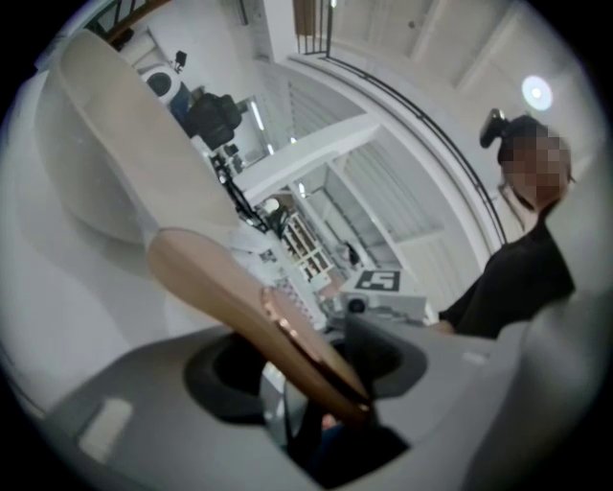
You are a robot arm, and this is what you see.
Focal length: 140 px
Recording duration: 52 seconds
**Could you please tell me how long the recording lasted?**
52 seconds

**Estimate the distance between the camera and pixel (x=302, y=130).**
Pixel (x=302, y=130) sits about 3.0 m away.

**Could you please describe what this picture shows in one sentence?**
A fisheye view from a gripper shows a tan shoe held up close, with a person in a dark top on the right and a bright indoor space with white walls and a railing behind.

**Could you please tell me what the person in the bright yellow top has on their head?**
The top is black, not yellow; a dark device.

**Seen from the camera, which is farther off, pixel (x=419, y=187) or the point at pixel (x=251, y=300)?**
Pixel (x=419, y=187), by depth.

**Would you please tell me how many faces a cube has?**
Six faces

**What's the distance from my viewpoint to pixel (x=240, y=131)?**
Approximately 4.2 m.

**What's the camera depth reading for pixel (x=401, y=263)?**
Somewhere near 1.1 m.

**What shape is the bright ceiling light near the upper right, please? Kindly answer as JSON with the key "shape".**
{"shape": "round"}

